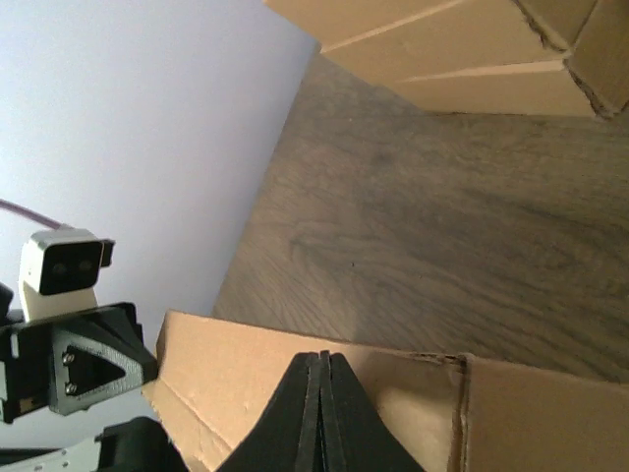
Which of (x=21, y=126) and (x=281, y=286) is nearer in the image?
(x=281, y=286)

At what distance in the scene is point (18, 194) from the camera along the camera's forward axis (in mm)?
619

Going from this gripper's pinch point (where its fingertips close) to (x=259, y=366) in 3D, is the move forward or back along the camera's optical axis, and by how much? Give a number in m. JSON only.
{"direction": "forward", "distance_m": 0.042}

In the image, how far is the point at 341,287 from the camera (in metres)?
0.419

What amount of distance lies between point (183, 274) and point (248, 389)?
2.213ft

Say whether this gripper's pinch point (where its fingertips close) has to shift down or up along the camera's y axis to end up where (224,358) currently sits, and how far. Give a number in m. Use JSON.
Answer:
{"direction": "down", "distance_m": 0.019}

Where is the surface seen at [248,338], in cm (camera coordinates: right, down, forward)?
(-2.6, 4.1, 15.4)

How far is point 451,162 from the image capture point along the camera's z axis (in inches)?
13.28

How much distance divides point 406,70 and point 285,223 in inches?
12.77

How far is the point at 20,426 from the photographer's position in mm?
711

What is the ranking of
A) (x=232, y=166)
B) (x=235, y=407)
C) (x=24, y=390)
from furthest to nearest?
(x=232, y=166)
(x=24, y=390)
(x=235, y=407)

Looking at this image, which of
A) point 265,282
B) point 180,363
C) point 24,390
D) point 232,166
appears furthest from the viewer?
point 232,166

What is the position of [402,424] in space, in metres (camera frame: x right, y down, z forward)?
(0.019, 0.039, 0.079)

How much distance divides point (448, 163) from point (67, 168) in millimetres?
615

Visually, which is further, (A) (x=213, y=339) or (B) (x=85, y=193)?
(B) (x=85, y=193)

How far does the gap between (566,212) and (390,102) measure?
10.02 inches

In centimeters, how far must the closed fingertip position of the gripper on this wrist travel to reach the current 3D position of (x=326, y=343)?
1.5

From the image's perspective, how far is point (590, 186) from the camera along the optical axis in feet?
0.772

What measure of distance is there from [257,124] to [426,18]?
1.891ft

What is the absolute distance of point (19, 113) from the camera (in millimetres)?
595

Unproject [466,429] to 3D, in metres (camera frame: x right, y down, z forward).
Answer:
(0.028, 0.035, 0.068)

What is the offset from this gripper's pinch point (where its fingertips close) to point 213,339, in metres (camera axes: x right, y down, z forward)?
(-0.050, 0.016, 0.093)

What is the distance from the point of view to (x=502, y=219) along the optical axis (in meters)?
0.279

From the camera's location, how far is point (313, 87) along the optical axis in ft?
2.129

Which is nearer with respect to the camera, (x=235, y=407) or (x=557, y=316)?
(x=235, y=407)

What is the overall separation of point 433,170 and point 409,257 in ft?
0.273

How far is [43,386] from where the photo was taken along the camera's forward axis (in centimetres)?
27.5
